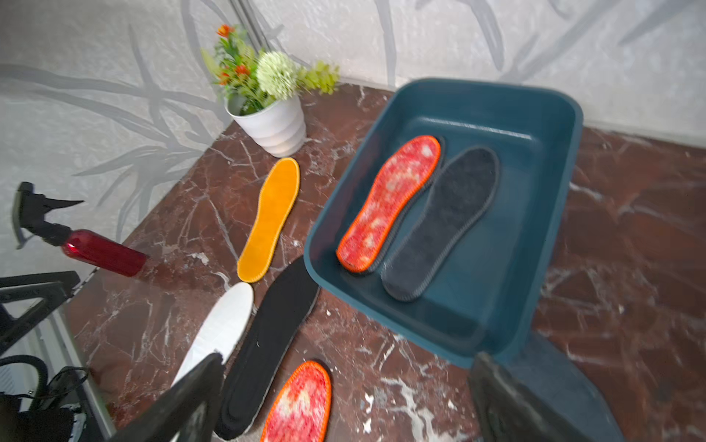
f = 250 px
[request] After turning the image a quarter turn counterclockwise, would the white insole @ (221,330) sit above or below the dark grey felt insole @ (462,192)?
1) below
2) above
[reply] 1
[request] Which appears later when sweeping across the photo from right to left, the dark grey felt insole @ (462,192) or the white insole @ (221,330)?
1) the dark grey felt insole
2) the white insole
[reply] 2
